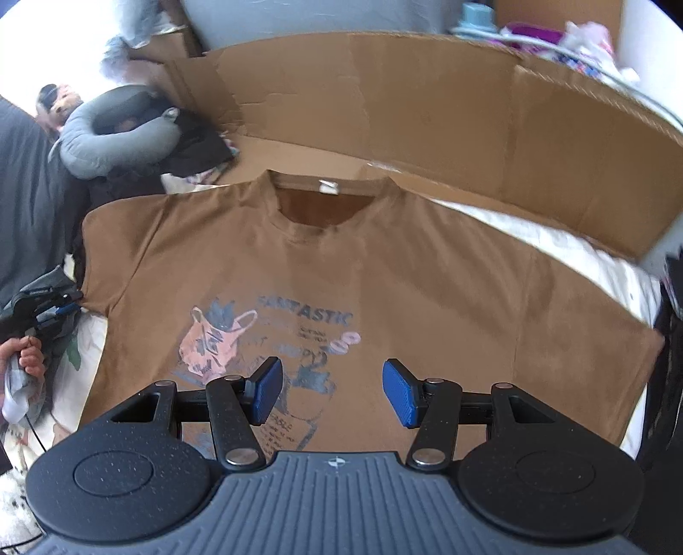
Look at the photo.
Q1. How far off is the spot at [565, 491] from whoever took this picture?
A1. Somewhere near 3.9 centimetres.

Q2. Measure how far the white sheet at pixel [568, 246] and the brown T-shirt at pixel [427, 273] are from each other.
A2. Looks like 18.7 centimetres.

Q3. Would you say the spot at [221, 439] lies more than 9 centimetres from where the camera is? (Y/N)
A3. N

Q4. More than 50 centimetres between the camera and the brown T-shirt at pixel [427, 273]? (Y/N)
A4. N

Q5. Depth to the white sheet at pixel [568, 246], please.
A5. That's 31.8 centimetres.

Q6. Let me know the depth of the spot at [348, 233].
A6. 40.8 centimetres, roughly.

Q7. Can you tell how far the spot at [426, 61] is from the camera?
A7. That's 29.2 centimetres.

